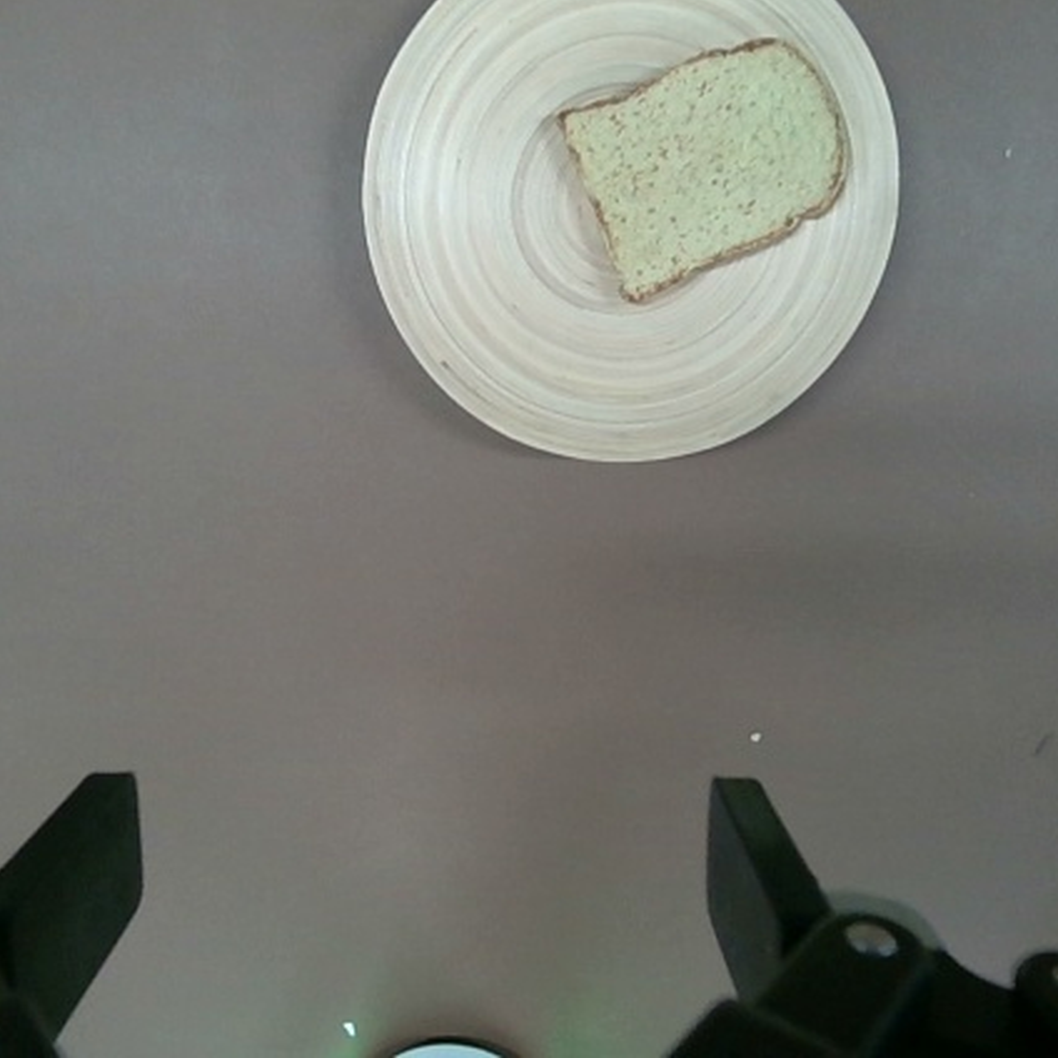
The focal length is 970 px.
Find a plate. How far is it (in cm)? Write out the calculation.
Position in the image: (495, 283)
Edge pixels: (365, 187), (897, 187)
Span in pixels = 897 − 365 = 532 px
Physical span ≈ 30.0 cm
Depth = focal length × physical span / span in pixels = 970 × 30.0 / 532 = 54.7 cm
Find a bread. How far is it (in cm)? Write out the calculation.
Position in the image: (707, 160)
Edge pixels: (595, 208), (837, 107)
Span in pixels = √((837 − 595)² + (208 − 107)²) = 262 px
Physical span ≈ 14.1 cm
Depth = focal length × physical span / span in pixels = 970 × 14.1 / 262 = 52.2 cm
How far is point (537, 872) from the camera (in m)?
0.667
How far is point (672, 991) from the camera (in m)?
0.680
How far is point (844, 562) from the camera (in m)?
0.620
